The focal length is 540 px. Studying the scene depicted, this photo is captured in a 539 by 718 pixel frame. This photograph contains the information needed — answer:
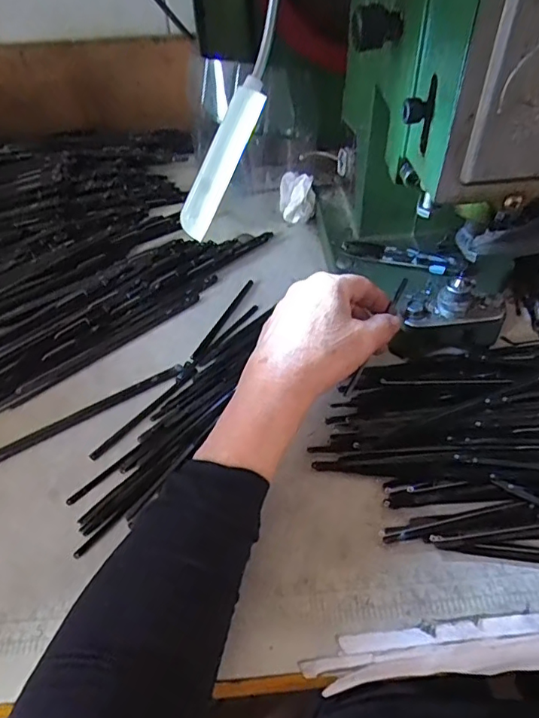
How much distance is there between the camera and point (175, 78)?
59.4 cm

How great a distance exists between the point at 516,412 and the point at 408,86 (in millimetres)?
213

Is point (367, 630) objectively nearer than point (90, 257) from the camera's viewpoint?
Yes

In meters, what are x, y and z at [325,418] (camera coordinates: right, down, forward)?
(0.039, 0.042, 0.381)

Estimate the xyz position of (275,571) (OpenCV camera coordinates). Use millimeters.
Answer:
(3, 125, 318)

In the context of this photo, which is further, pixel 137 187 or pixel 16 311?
pixel 137 187

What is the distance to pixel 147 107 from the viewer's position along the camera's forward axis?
2.016 ft

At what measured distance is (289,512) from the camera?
34.3cm

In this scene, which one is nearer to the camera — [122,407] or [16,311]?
[122,407]

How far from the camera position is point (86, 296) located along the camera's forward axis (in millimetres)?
452

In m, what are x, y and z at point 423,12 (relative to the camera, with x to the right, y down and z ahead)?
(0.075, -0.169, 0.264)

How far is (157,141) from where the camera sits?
61.4cm

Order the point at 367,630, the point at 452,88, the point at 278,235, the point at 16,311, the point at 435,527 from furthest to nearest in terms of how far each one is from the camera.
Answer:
the point at 278,235 → the point at 16,311 → the point at 435,527 → the point at 367,630 → the point at 452,88

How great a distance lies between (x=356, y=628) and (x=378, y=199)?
0.322 meters

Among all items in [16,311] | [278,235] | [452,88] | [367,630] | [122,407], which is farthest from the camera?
[278,235]

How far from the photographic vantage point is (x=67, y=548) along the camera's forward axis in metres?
0.331

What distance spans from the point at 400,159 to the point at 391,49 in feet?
0.203

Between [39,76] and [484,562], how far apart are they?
628mm

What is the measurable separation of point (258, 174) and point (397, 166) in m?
0.220

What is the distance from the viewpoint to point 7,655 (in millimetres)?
294

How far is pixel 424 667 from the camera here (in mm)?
283

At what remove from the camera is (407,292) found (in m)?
0.429
